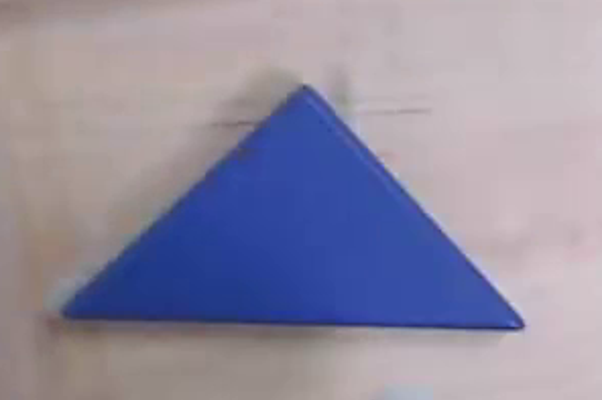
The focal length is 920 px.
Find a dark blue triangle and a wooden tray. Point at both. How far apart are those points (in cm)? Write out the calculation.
Dark blue triangle: at (295, 232), depth: about 14.5 cm
Wooden tray: at (535, 23), depth: about 14.2 cm
Gap across the image: about 5.0 cm
Depth gap = 14.5 - 14.2 = 0.3 cm
Total distance = sqrt(gap across the image^2 + depth gap^2) = sqrt(5.0^2 + 0.3^2) = 5.0 cm
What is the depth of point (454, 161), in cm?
14.6
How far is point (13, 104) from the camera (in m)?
0.139
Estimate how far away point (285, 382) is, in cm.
15.2
